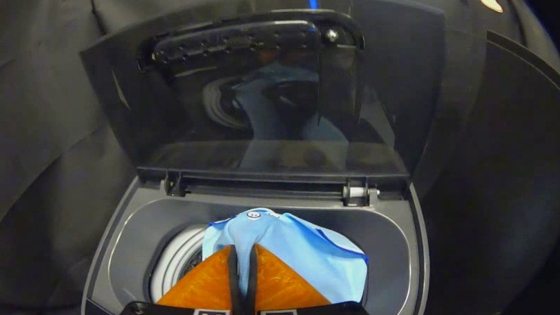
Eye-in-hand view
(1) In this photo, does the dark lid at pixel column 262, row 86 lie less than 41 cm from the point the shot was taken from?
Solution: yes
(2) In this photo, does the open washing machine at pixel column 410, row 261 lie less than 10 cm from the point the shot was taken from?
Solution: no
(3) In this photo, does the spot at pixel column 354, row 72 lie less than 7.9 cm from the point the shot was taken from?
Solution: no
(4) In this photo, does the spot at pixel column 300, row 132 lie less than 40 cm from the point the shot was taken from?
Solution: yes
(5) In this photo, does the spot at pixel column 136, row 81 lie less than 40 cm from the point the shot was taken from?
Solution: yes
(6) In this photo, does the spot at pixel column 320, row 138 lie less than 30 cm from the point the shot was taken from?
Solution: yes
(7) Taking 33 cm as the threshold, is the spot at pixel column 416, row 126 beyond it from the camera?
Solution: no
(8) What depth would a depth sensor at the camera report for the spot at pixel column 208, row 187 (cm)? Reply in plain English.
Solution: Its depth is about 26 cm.
